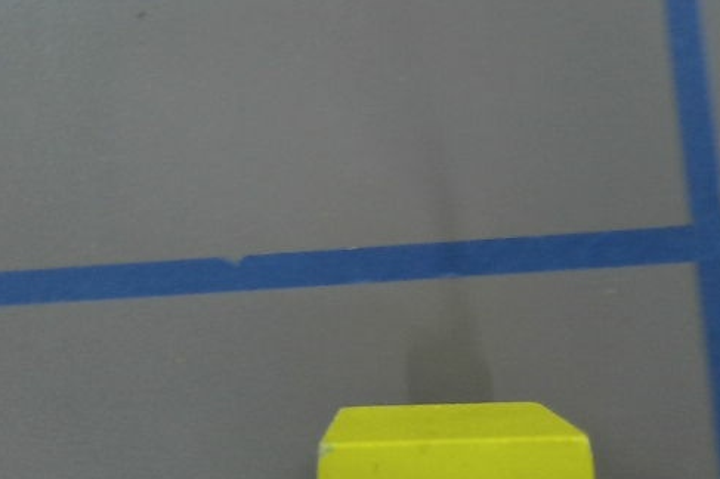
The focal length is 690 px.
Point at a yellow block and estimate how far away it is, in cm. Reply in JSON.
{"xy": [490, 453], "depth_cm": 12.8}
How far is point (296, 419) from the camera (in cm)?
18.7
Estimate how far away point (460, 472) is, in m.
0.127
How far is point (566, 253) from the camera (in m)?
0.189
